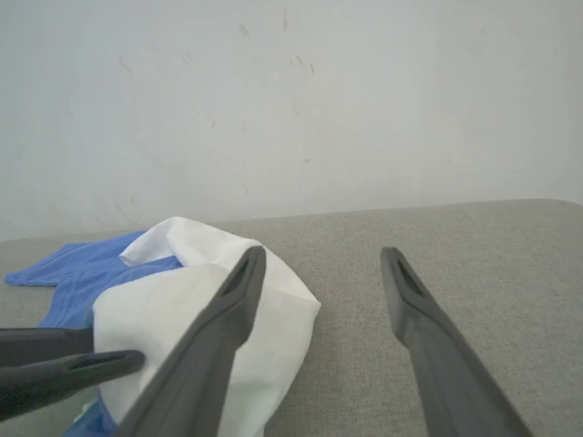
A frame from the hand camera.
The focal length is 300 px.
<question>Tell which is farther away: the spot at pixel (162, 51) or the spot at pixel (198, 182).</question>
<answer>spot at pixel (198, 182)</answer>
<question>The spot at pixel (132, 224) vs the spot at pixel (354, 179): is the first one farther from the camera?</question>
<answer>Yep.</answer>
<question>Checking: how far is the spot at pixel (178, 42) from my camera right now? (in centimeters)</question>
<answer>47.4</answer>
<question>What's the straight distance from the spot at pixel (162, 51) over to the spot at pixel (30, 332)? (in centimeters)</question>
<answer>45.2</answer>
